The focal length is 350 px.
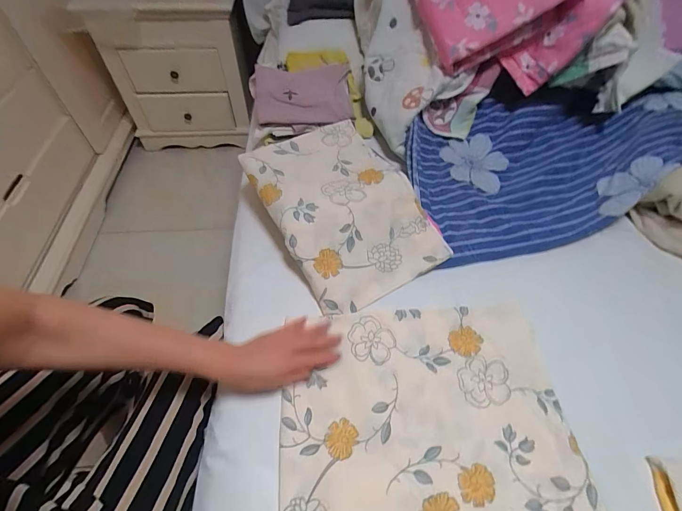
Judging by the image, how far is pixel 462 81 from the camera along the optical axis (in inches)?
33.52

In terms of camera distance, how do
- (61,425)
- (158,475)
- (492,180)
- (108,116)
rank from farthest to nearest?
(108,116) > (492,180) > (61,425) > (158,475)

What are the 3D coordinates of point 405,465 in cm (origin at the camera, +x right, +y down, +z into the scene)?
(8.7, 28.4, 47.4)

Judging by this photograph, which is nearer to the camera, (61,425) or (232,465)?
(232,465)

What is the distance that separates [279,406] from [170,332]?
18.9 cm

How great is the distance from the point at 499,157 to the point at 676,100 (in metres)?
0.483

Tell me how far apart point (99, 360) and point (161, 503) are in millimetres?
206

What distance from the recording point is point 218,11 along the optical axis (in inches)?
44.69

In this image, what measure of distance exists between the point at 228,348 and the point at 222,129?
1.253 m

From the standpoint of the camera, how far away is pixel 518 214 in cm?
76.2

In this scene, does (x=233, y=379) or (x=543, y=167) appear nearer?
(x=233, y=379)

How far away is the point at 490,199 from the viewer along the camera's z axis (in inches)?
30.87

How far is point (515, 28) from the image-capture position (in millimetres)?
757

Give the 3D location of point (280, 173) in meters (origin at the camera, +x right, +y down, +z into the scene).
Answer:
(-0.121, -0.166, 0.709)

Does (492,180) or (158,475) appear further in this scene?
(492,180)

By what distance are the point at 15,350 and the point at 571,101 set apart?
51.63 inches

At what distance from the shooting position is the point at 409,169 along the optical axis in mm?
773

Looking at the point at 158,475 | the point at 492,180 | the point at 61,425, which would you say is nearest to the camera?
the point at 158,475

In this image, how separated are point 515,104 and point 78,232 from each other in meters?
1.541

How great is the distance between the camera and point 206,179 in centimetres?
143.8

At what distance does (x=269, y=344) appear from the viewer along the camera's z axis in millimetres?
515

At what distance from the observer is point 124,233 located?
1345mm

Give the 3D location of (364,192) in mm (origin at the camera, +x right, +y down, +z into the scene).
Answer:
(46, -123, 683)
